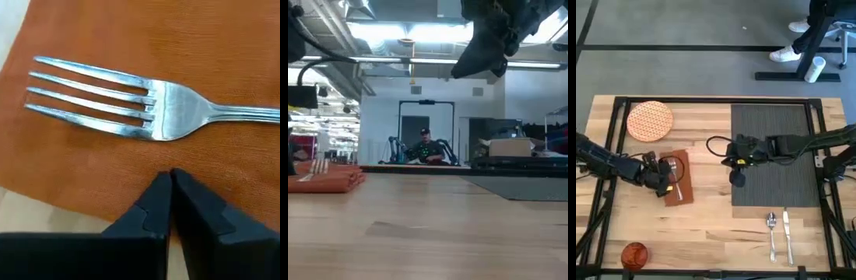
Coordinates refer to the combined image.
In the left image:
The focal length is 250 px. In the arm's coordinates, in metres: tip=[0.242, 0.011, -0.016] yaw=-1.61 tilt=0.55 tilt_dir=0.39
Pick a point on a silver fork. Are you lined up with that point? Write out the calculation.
Silver fork: pixel (172, 109)
Where the gripper would land: (165, 186)
Offset right in the image ≈ 0.005 m
Offset up in the image ≈ 0.031 m
Image right, in the arm's axes = (cos(yaw), sin(yaw)) = (cos(-1.61), sin(-1.61)) = (-0.039, -0.999)
Image up, in the arm's axes = (-sin(yaw), cos(yaw)) = (0.999, -0.039)
Move = offset right × image right + offset up × image up = 0.005 × (-0.039, -0.999) + 0.031 × (0.999, -0.039) = (0.031, -0.006) m
Goal = tip + move = (0.242, 0.011) + (0.031, -0.006) = (0.273, 0.005) m
Distance to move = √(0.031² + (-0.006)²) = 0.032 m
Lined up (within 0.02 m)? 0.032 ≥ 0.02, so no
